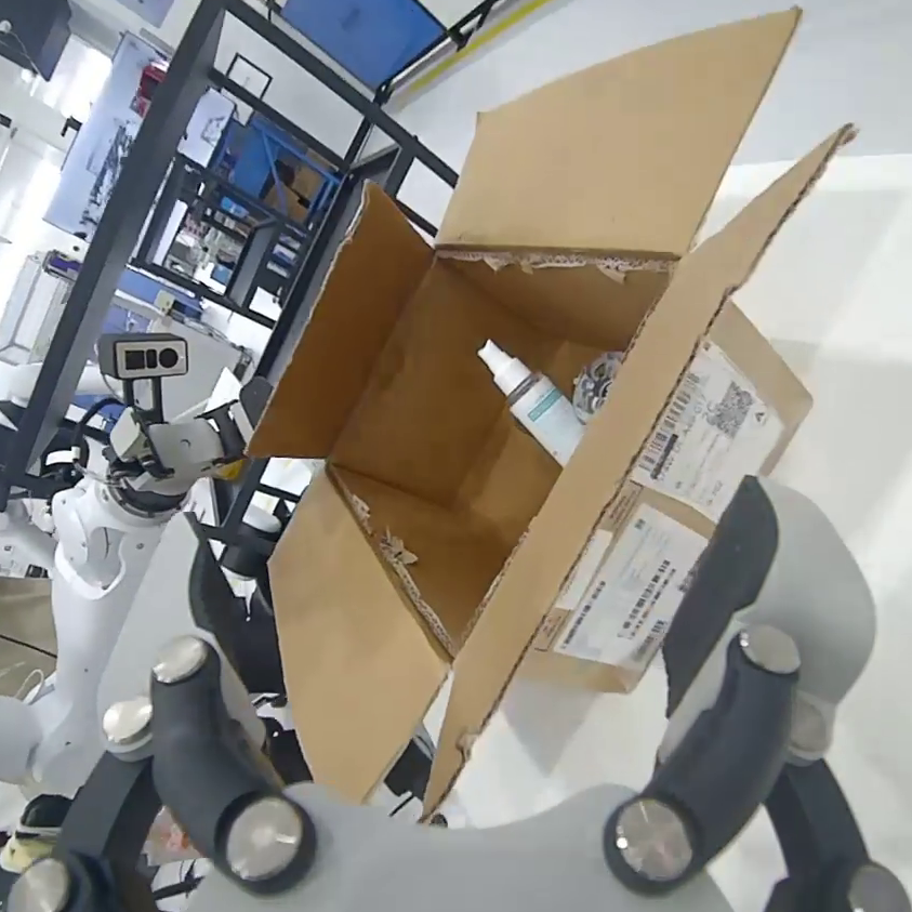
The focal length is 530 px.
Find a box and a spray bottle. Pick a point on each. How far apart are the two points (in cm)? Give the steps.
Box: at (406, 568), depth ≈ 36.0 cm
Spray bottle: at (540, 406), depth ≈ 40.1 cm
Offset across the image ≈ 15.0 cm
Depth offset = 40.1 - 36.0 = 4.1 cm
Total distance = √(offset across the image² + depth offset²) = √(15.0² + 4.1²) = 15.6 cm
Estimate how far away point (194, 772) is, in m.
0.07
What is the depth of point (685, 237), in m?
0.24
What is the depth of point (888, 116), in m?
1.03
